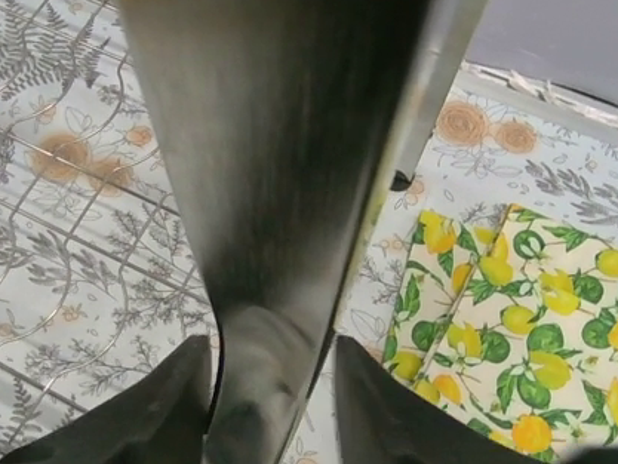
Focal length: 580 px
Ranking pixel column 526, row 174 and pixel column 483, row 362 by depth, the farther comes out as pixel column 526, row 174.
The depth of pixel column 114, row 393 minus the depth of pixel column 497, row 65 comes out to -0.138m.
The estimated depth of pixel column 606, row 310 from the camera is 0.364m.
